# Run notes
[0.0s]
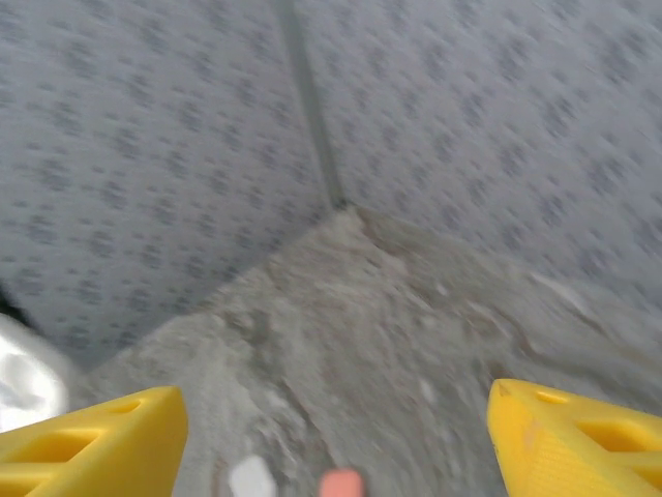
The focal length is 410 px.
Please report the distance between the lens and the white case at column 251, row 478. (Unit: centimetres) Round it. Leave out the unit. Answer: 43
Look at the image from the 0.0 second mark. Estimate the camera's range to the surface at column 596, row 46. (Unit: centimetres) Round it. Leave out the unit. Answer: 40
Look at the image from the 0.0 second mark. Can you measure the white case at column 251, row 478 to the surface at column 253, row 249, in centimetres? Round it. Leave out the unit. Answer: 50
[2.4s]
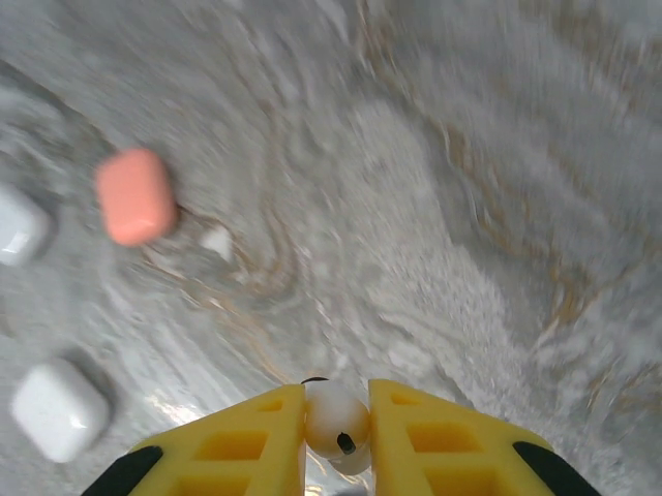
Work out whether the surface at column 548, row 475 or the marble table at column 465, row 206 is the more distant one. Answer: marble table at column 465, row 206
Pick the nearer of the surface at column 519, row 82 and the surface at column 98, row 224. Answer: surface at column 519, row 82
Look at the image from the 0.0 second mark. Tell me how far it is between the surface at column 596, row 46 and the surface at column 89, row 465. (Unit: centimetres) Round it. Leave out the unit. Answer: 52
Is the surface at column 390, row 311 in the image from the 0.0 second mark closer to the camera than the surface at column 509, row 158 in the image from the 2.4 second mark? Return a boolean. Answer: false
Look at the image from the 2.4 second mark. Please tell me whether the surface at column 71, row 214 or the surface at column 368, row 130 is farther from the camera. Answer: surface at column 71, row 214
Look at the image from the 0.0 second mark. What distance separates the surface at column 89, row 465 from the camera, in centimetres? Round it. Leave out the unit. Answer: 6
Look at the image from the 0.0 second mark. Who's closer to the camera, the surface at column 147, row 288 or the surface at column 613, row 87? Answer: surface at column 613, row 87
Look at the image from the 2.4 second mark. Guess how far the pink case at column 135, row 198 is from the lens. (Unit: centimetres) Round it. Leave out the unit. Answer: 24
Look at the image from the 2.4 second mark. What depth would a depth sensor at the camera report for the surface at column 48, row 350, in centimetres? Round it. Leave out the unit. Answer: 27
